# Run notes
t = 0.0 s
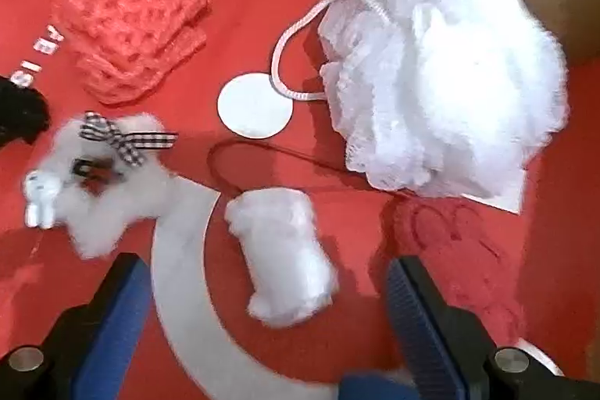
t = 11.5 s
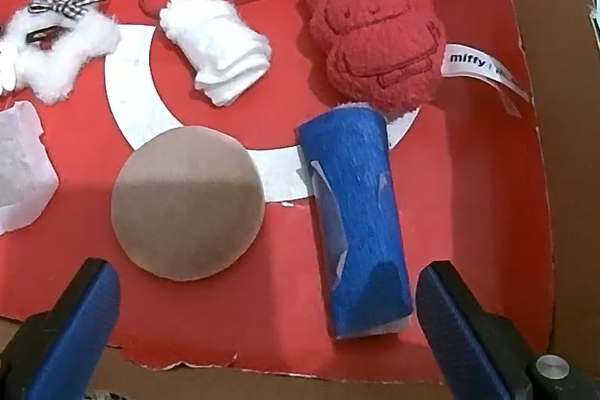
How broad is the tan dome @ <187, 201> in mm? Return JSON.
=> {"estimate_mm": 54}
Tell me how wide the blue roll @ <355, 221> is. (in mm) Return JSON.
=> {"estimate_mm": 26}
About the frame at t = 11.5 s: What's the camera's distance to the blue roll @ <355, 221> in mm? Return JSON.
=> {"estimate_mm": 143}
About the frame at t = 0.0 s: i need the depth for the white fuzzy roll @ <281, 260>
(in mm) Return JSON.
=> {"estimate_mm": 153}
